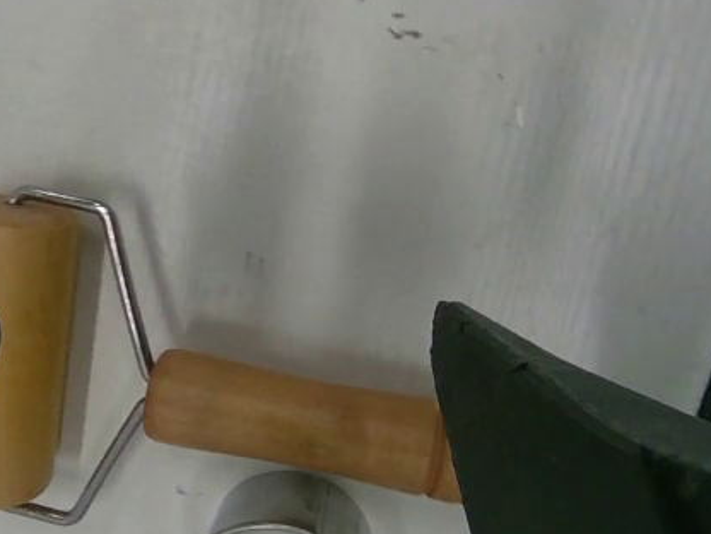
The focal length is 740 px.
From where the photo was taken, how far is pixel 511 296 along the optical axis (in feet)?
0.761

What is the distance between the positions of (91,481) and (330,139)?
13.5 centimetres

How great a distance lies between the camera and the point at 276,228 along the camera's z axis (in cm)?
23.1

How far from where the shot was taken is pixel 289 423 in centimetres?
21.5

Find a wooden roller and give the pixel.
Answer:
(9, 344)

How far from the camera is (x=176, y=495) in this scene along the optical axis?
25.6cm

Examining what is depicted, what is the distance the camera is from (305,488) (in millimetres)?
242

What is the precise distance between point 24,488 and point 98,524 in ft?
0.144

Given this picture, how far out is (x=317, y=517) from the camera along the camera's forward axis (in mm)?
228

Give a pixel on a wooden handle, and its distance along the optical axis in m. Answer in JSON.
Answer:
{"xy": [296, 421], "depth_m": 0.215}

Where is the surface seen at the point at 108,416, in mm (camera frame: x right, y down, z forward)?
(-86, 52, 250)

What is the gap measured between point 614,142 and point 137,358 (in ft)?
0.501

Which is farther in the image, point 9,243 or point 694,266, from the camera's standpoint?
point 694,266

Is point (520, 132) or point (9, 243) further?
point (520, 132)

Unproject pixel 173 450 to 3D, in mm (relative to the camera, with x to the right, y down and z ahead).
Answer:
(-63, 64, 252)

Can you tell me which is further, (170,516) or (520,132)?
(170,516)

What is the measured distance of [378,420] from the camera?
217mm

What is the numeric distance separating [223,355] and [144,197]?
0.058 meters

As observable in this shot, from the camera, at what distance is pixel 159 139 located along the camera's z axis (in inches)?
8.88
